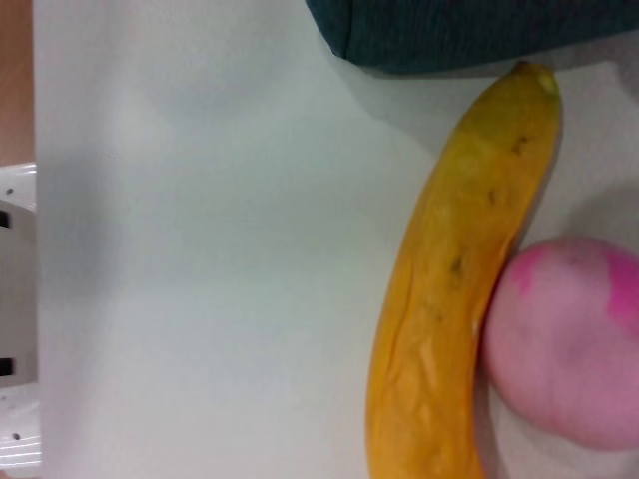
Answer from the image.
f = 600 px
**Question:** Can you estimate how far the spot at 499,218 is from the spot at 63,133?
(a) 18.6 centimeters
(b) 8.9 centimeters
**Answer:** a

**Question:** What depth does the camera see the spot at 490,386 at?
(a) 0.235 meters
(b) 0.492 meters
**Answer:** a

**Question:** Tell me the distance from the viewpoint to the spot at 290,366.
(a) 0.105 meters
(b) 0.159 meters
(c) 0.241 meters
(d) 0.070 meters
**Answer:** c

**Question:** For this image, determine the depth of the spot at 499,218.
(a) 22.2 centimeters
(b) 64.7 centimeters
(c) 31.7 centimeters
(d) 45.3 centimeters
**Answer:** a

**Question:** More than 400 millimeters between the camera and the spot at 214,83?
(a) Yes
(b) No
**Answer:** b

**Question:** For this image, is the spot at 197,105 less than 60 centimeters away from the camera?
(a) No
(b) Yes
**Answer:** b

